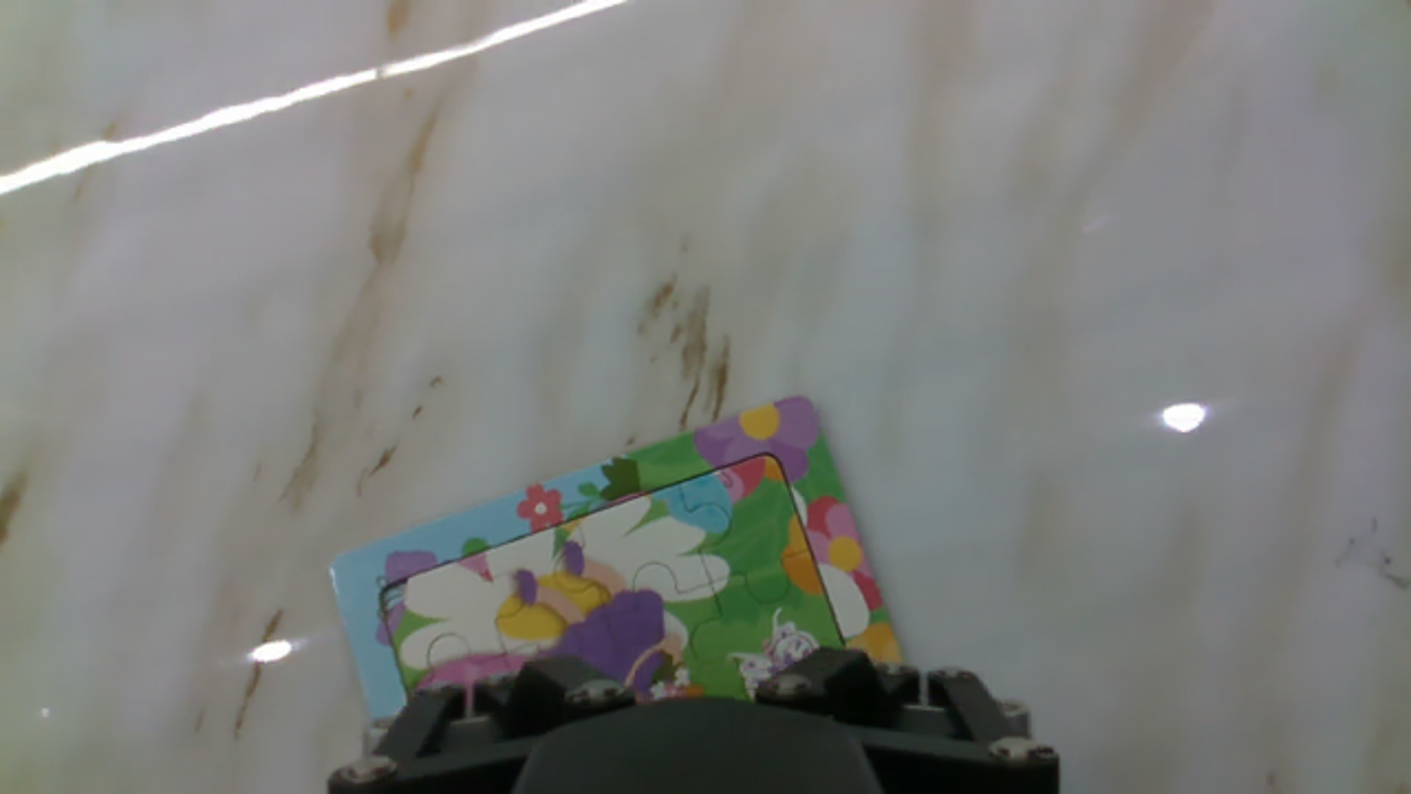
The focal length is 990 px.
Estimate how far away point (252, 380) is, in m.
0.303
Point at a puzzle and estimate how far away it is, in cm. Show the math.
Pixel: (669, 565)
Opposite edges: (364, 689), (853, 526)
Apparent size = √((853 - 364)² + (689 - 526)²) = 515 px
Real size ≈ 14.7 cm
Depth = focal length × real size / apparent size = 990 × 14.7 / 515 = 28.3 cm
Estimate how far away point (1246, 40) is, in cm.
29.0
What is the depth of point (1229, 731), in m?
0.270
